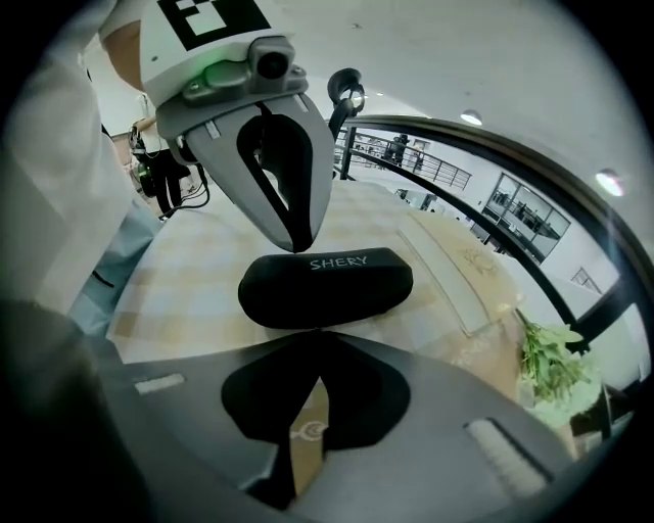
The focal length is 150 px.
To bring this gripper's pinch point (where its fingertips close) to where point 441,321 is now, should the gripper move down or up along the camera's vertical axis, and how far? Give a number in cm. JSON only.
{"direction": "down", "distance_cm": 2.3}

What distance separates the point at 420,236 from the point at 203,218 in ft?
1.26

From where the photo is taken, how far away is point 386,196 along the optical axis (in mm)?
426

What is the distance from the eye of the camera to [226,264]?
0.573 ft

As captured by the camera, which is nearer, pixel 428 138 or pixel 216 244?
pixel 216 244

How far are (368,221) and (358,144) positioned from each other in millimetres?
4801

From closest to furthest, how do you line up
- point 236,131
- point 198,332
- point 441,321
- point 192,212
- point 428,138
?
1. point 236,131
2. point 198,332
3. point 441,321
4. point 192,212
5. point 428,138

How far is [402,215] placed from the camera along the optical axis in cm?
34.1

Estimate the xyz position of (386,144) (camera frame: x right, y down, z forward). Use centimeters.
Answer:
(181.8, -328.1, 375.4)

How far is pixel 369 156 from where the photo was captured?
793 mm

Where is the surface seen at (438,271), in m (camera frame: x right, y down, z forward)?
(0.160, 0.020, 0.187)

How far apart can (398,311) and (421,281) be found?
0.07 m

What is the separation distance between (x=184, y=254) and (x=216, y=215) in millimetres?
114

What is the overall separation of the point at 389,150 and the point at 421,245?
5.04 metres

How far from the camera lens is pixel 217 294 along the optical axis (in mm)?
143

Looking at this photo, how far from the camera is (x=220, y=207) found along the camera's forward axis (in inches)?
10.94

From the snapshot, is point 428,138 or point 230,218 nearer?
point 230,218

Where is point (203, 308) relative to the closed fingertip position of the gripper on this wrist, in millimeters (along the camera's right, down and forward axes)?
(-115, 0, 22)

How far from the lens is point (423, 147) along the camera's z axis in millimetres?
3944

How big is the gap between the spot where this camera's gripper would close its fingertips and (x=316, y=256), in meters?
0.06

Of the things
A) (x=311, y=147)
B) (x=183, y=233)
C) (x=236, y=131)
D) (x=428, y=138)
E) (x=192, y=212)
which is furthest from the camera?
(x=428, y=138)

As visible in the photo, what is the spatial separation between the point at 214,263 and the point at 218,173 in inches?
5.55

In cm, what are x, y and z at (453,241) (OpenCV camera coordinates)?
(19.5, -2.3, 19.5)

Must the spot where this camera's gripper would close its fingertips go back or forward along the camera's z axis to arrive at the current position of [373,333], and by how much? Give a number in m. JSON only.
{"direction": "forward", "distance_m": 0.029}

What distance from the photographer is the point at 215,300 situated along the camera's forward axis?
0.14 metres

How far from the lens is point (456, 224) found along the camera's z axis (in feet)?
0.81

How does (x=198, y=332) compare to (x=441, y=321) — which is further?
(x=441, y=321)
